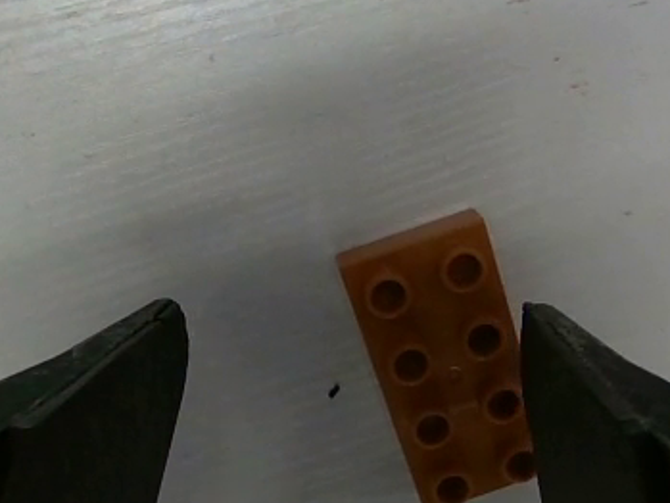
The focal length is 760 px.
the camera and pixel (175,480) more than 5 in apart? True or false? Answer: True.
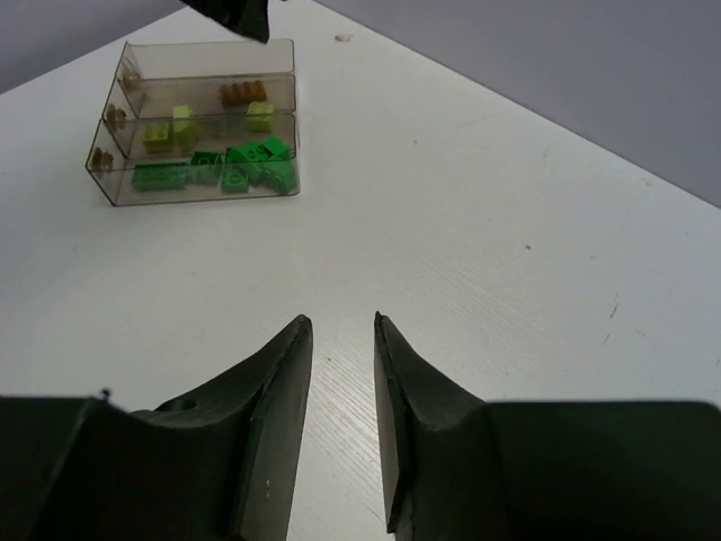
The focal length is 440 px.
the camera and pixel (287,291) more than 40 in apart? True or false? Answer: False.
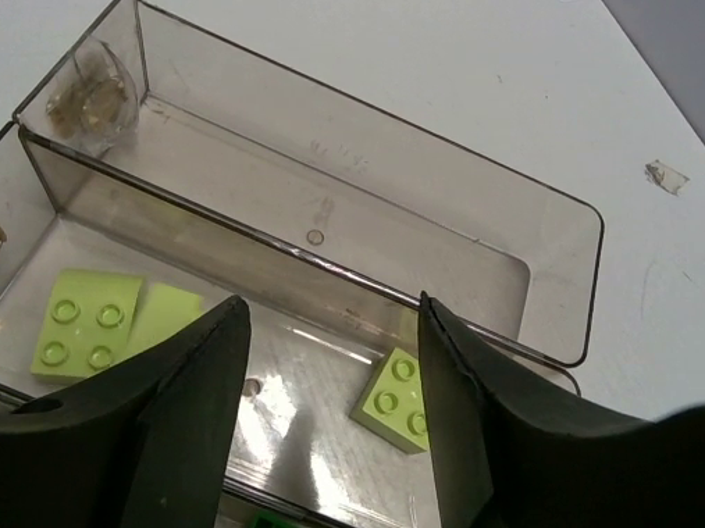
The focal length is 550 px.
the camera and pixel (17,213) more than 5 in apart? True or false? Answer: True.
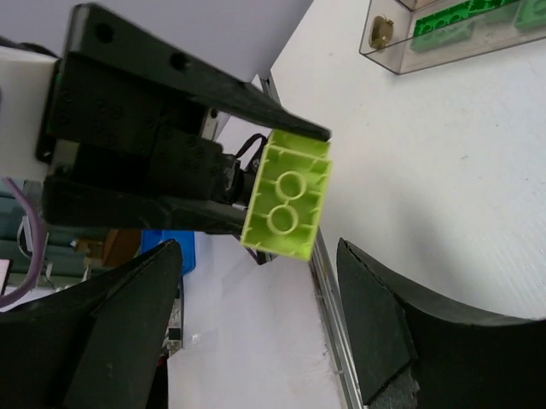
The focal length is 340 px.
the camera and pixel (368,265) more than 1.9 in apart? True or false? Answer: True.
